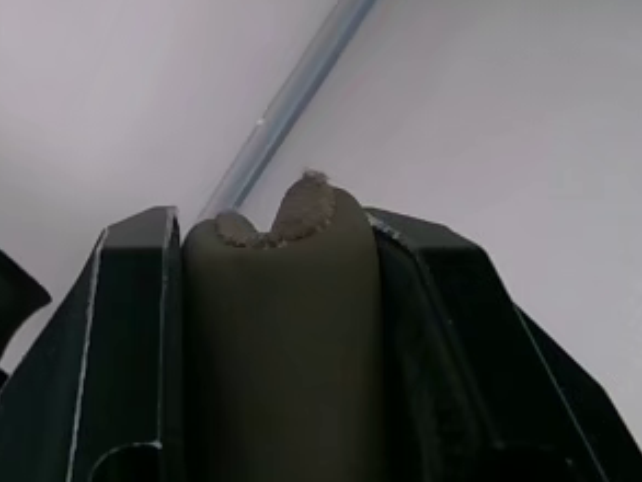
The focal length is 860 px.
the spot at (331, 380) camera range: 0.081 m.
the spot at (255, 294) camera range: 0.081 m.
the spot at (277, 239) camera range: 0.083 m.
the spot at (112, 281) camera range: 0.078 m.
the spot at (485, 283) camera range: 0.078 m.
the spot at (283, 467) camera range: 0.079 m.
